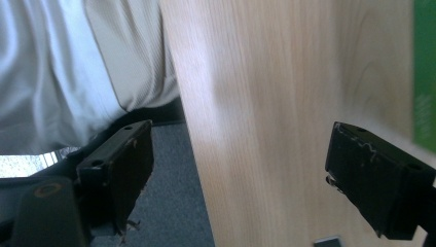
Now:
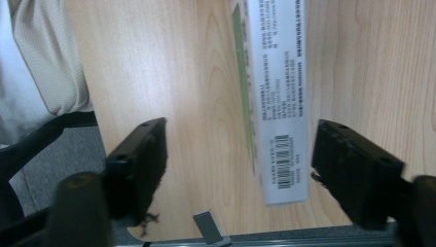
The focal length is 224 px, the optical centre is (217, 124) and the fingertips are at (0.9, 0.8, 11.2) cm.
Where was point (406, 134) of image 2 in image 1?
out of view
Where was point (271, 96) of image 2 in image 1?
out of view
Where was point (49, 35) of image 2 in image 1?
[123, 5]
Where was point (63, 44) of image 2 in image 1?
[138, 16]
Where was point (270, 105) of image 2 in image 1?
out of view
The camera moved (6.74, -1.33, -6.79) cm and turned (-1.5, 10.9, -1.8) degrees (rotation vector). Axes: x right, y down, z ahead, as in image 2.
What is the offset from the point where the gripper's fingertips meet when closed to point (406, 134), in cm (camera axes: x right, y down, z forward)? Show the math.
Same point in image 1: out of view, so can't triangulate
Estimated depth ≈ 23.1 cm
Right of the camera ≈ 19.8 cm
Down from the camera ≈ 1.1 cm
Offset = (right, down, depth) − fingertips = (19.8, 1.1, 23.1) − (0.9, 0.8, 11.2) = (18.9, 0.3, 11.9) cm
Between the fingers? no
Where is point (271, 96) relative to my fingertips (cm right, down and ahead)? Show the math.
Same point in image 1: out of view, so can't triangulate
Estimated depth ≈ 12.5 cm
Right of the camera = (x − centre x) × depth / focal length = (271 − 217) × 12.5 / 224 = 3.0 cm
Down from the camera = (y − centre y) × depth / focal length = (96 − 124) × 12.5 / 224 = -1.6 cm
Offset = (right, down, depth) − fingertips = (3.0, -1.6, 12.5) − (0.9, 0.8, 11.2) = (2.1, -2.4, 1.3) cm
Between the fingers? no
